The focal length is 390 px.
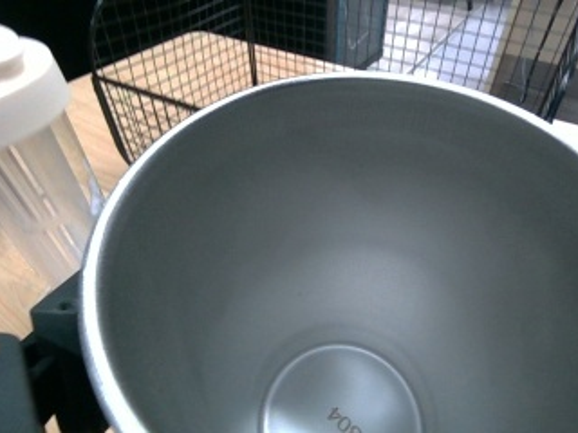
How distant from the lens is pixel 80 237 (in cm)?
22.5

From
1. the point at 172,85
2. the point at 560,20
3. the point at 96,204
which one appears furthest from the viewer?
the point at 560,20

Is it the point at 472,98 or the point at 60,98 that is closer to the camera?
the point at 472,98

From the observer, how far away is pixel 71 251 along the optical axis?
22.5 centimetres

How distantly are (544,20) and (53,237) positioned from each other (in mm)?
1634

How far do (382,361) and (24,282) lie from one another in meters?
0.250

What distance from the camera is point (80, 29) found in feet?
3.514

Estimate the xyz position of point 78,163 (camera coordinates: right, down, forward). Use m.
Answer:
(-0.109, -0.028, 0.211)

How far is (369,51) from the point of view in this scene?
1933mm

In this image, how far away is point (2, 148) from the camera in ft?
0.573

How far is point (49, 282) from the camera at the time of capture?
23.5 centimetres

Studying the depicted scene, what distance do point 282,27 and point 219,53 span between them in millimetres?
986

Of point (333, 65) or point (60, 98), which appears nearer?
point (60, 98)

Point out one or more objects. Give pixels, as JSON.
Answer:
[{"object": "cup", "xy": [387, 262]}]

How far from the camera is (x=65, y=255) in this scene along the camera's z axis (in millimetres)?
225

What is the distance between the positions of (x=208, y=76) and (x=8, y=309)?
37.8 centimetres

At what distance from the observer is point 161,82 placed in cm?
54.5

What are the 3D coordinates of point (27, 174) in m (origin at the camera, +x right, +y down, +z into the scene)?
(-0.120, -0.020, 0.189)
